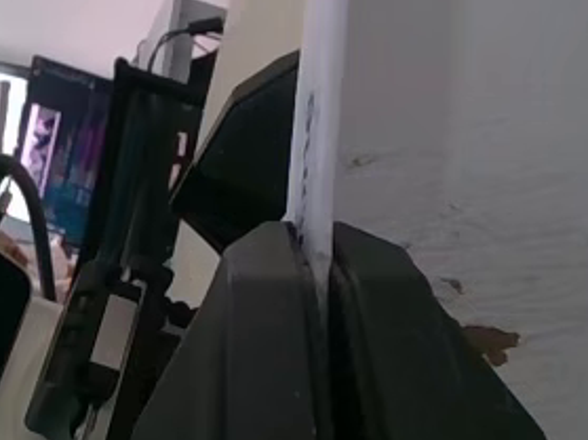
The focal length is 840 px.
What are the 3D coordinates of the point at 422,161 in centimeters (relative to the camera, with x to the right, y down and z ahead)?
(1.7, -0.8, 11.3)

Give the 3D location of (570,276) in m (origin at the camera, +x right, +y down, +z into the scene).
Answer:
(0.037, 0.007, 0.115)

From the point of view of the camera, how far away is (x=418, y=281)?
0.078m

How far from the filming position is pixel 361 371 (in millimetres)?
68

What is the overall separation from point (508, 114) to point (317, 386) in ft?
0.203

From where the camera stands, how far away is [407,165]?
4.45 inches

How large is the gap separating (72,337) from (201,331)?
0.125m

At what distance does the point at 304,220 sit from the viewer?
0.089 metres

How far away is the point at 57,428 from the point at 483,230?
12.4 centimetres

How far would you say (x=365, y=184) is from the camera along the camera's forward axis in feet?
0.366

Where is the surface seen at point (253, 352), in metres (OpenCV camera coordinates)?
(-0.003, 0.011, 0.068)

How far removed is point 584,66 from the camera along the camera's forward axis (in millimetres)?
118

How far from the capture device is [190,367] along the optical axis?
0.070 m

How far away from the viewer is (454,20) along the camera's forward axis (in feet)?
0.384

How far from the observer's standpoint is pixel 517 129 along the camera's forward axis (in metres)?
0.116
